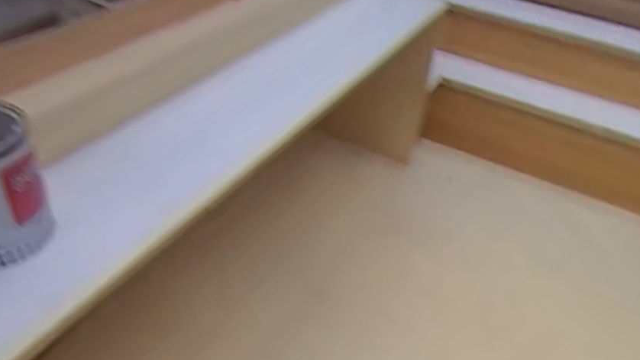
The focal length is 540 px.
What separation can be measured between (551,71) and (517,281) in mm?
831

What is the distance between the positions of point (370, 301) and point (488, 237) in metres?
0.636

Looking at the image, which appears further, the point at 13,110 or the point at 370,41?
the point at 370,41

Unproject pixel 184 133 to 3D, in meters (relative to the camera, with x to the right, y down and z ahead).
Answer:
(-0.315, -0.109, 1.277)

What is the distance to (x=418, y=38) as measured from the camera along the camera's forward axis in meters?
1.989

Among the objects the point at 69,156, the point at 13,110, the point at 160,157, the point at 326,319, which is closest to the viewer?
the point at 13,110

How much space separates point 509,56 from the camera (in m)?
2.085

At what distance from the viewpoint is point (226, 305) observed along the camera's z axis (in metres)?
1.619

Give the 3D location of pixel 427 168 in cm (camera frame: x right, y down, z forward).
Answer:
(44.7, -4.8, 225.3)

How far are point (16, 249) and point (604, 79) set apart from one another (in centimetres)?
206.8

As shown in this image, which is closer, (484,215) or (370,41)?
(370,41)

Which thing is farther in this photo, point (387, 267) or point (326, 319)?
point (387, 267)

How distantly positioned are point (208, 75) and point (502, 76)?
4.209 feet

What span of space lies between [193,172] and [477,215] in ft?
4.179

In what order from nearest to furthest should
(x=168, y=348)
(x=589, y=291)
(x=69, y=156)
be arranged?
(x=69, y=156), (x=168, y=348), (x=589, y=291)

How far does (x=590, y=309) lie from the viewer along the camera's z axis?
6.636 ft

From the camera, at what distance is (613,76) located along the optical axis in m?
2.074

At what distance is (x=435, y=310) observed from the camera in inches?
71.88

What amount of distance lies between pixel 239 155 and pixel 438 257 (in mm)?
934

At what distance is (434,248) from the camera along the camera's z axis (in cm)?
202.0

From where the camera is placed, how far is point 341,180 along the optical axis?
207.6cm

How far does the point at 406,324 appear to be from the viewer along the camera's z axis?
5.775 feet

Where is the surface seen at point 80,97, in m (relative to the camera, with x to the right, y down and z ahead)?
(-0.492, -0.170, 1.132)
